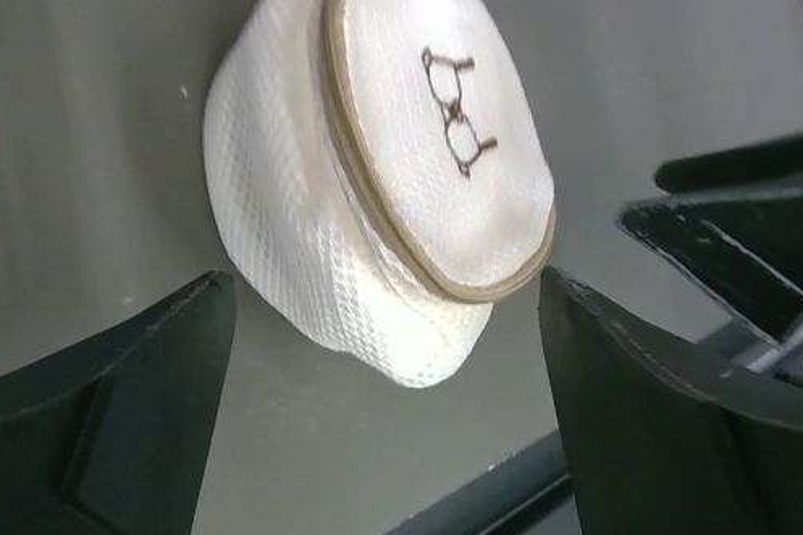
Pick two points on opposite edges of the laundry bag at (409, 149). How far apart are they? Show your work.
True span ≈ 16.7 cm
Edges: (236, 266), (519, 76)
Span in pixels = √((519 - 236)² + (266 - 76)²) = 341 px
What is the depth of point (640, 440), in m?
0.089
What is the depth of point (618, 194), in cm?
43.2
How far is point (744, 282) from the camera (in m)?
0.250
